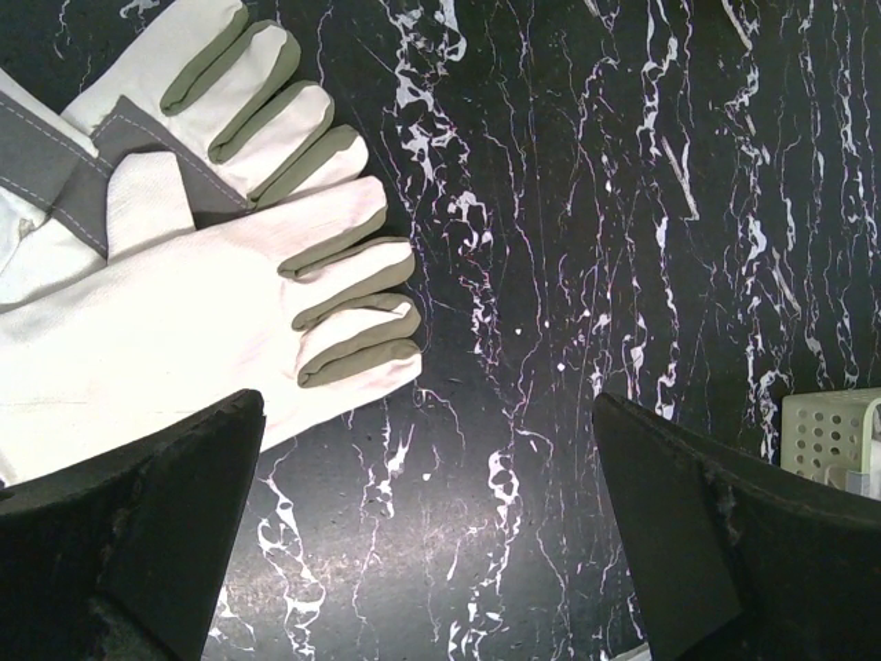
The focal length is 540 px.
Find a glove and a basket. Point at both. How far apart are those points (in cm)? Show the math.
Glove: pixel (264, 302), depth ≈ 31.5 cm
Basket: pixel (828, 426), depth ≈ 48.9 cm
Gap in the image plane ≈ 47.2 cm
Depth gap = 48.9 - 31.5 = 17.4 cm
Straight-line distance = √(gap in the image plane² + depth gap²) = √(47.2² + 17.4²) = 50.3 cm
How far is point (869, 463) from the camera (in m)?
0.458
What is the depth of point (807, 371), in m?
0.554
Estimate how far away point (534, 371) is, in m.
0.415
